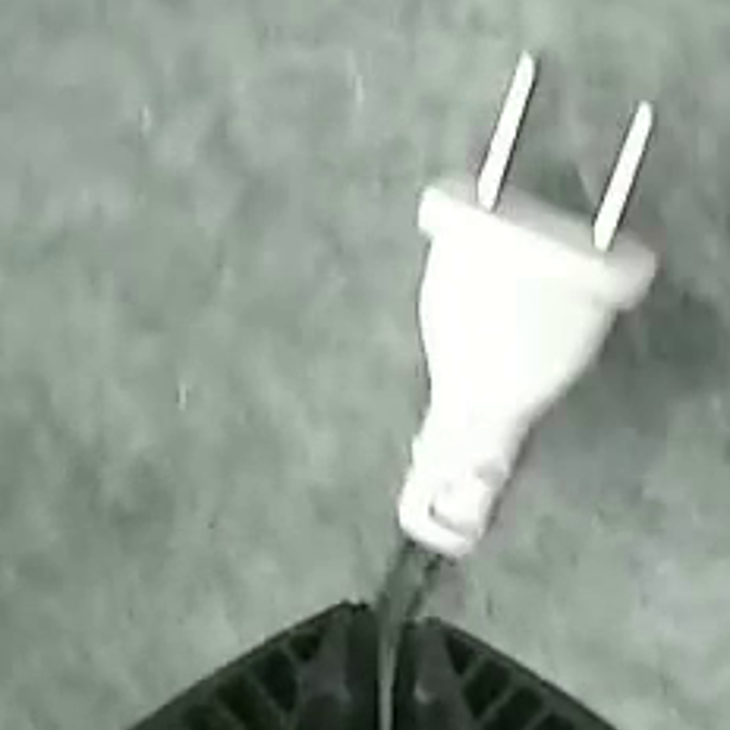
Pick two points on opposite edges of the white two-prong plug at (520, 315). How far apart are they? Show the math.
Physical size ≈ 2.1 cm
Endpoints: (425, 251), (592, 364)
Apparent size = √((592 - 425)² + (364 - 251)²) = 202 px
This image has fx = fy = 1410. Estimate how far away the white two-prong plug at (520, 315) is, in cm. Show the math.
Distance from the camera = focal length · physical size / apparent size = 1410 · 2.1 / 202 = 14.7 cm
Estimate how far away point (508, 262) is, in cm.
14.4
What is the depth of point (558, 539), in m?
0.16
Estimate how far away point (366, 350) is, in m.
0.16
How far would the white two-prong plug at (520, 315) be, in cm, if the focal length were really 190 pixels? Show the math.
Distance from the camera = focal length · physical size / apparent size = 190 · 2.1 / 202 = 2.0 cm
